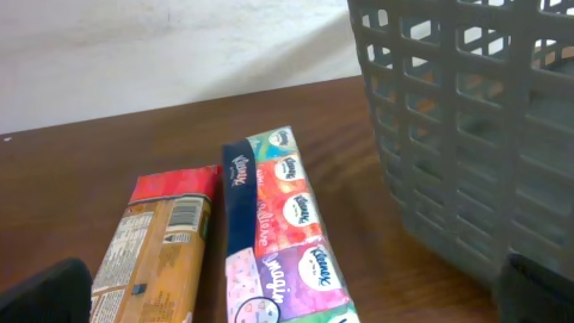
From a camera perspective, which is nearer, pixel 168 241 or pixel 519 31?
pixel 519 31

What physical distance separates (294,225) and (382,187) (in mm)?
137

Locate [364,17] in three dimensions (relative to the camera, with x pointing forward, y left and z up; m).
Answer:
(0.214, -0.044, 0.082)

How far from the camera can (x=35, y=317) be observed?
75mm

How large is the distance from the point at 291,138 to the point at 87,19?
386 mm

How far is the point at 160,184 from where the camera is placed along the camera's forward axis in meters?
0.402

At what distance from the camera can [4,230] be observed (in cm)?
43.2

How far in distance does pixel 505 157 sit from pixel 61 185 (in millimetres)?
494

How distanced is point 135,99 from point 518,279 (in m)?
0.635

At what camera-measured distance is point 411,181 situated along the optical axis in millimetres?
259

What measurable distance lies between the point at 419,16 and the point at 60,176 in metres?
0.493

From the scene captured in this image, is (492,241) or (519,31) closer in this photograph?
(519,31)

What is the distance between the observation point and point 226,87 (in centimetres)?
62.3

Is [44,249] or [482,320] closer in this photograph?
[482,320]

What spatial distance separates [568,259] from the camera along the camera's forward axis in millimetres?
175

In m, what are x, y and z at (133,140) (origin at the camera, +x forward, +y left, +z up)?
(0.559, 0.217, 0.031)

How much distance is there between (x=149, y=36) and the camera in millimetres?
574

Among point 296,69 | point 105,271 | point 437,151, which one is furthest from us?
point 296,69

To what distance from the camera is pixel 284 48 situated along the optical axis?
0.590 m

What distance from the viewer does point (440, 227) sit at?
259 mm

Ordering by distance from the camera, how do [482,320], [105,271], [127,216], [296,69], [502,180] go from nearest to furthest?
[502,180] < [482,320] < [105,271] < [127,216] < [296,69]

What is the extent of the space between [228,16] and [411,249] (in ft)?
1.375

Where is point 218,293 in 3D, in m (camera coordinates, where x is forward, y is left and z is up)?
(0.313, 0.053, -0.104)
